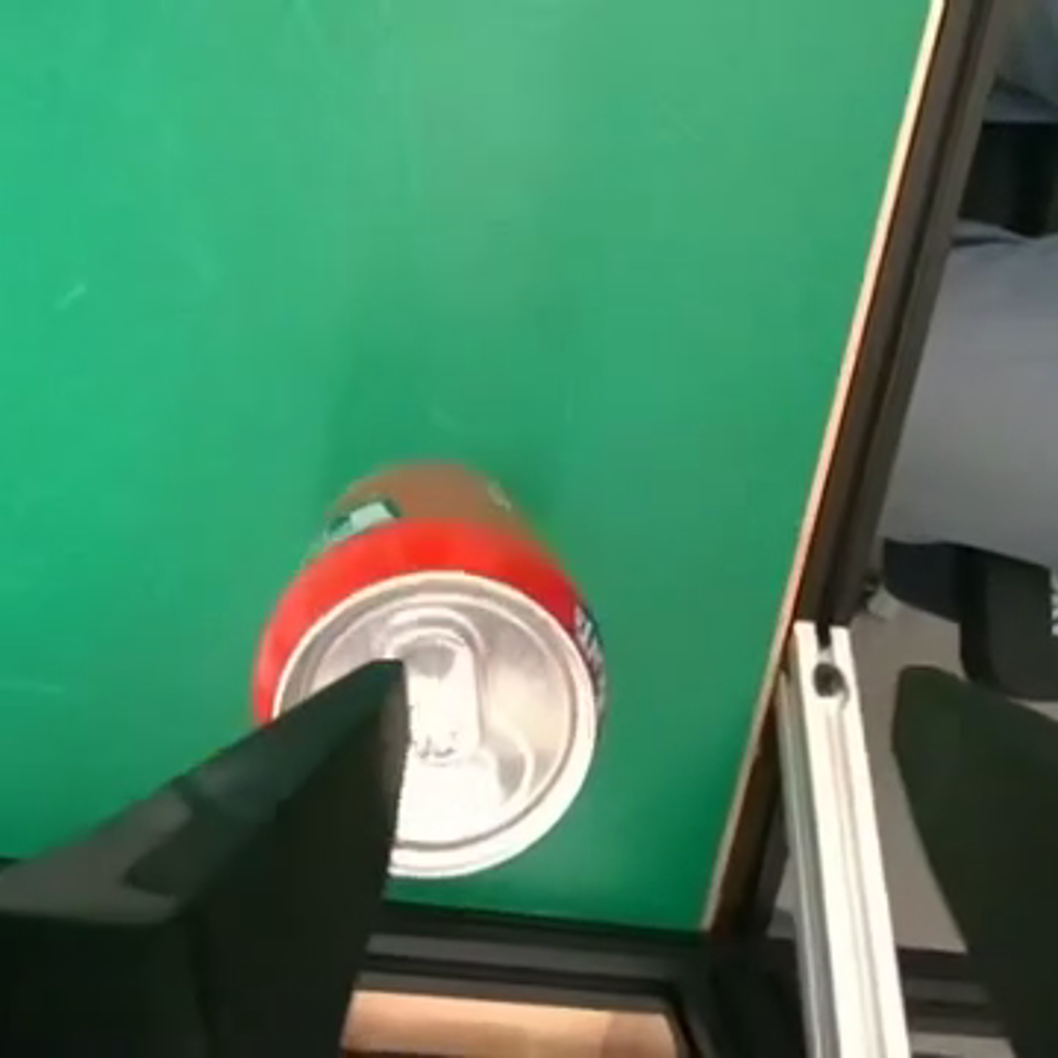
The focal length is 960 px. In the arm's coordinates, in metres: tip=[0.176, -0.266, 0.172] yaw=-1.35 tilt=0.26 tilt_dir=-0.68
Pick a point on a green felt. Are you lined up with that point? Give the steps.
Green felt: pixel (92, 265)
Going straight down, the gripper lands at: (557, 587)
Error right in the picture ≈ -0.101 m
Error up in the picture ≈ 0.064 m
Picture right, in the arm's axes = (cos(yaw), sin(yaw)) = (cos(-1.35), sin(-1.35)) = (0.219, -0.976)
Picture up, in the arm's axes = (-sin(yaw), cos(yaw)) = (0.976, 0.219)
Move = error right × picture right + error up × picture up = -0.101 × (0.219, -0.976) + 0.064 × (0.976, 0.219) = (0.040, 0.113) m
Goal = tip + move = (0.176, -0.266) + (0.040, 0.113) = (0.216, -0.153) m
Distance to move = √(0.040² + 0.113²) = 0.120 m
Lined up (within 0.02 m)? 0.120 ≥ 0.02, so no
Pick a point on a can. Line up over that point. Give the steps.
Can: pixel (430, 586)
Going straight down, the gripper lands at: (557, 587)
Error right in the picture ≈ -0.022 m
Error up in the picture ≈ 0.002 m
Picture right, in the arm's axes = (cos(yaw), sin(yaw)) = (cos(-1.35), sin(-1.35)) = (0.219, -0.976)
Picture up, in the arm's axes = (-sin(yaw), cos(yaw)) = (0.976, 0.219)
Move = error right × picture right + error up × picture up = -0.022 × (0.219, -0.976) + 0.002 × (0.976, 0.219) = (-0.003, 0.022) m
Goal = tip + move = (0.176, -0.266) + (-0.003, 0.022) = (0.173, -0.244) m
Distance to move = √((-0.003)² + 0.022²) = 0.022 m
Lined up before moving (within 0.02 m)? 0.022 ≥ 0.02, so no
